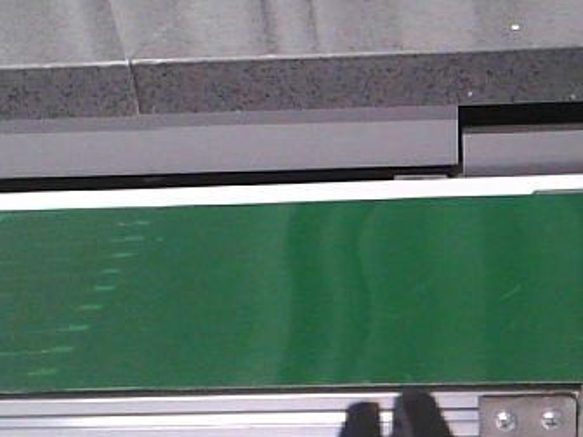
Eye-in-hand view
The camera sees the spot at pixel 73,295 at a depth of 0.378 metres.
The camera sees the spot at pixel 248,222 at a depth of 0.422 metres.
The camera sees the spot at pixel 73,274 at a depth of 0.395 metres.
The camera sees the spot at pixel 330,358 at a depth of 0.317 metres.
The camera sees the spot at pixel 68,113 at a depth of 0.623 metres.
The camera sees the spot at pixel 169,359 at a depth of 0.328 metres.
